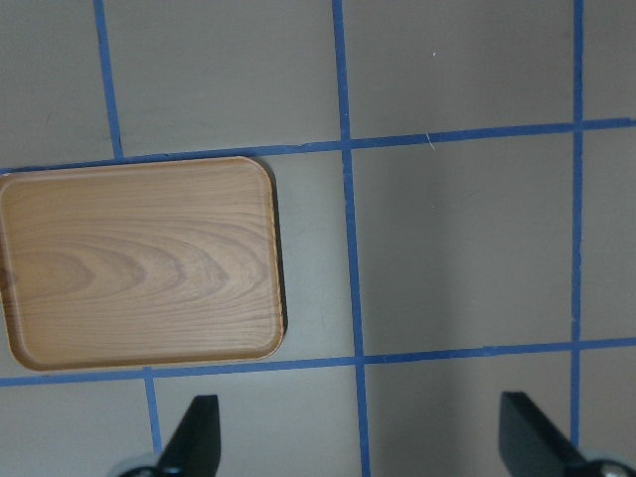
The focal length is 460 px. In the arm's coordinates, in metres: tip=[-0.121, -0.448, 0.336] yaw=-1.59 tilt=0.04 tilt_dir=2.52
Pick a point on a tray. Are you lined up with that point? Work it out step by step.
Tray: pixel (139, 262)
Where the gripper would land: (340, 248)
Error right in the picture ≈ -0.218 m
Error up in the picture ≈ -0.013 m
Picture right, in the arm's axes = (cos(yaw), sin(yaw)) = (cos(-1.59), sin(-1.59)) = (-0.019, -1.000)
Picture up, in the arm's axes = (-sin(yaw), cos(yaw)) = (1.000, -0.019)
Move = error right × picture right + error up × picture up = -0.218 × (-0.019, -1.000) + (-0.013) × (1.000, -0.019) = (-0.009, 0.218) m
New position = tip + move = (-0.121, -0.448) + (-0.009, 0.218) = (-0.130, -0.230) m
Length of the move = √((-0.009)² + 0.218²) = 0.218 m
Lined up (within 0.02 m)? 0.218 ≥ 0.02, so no
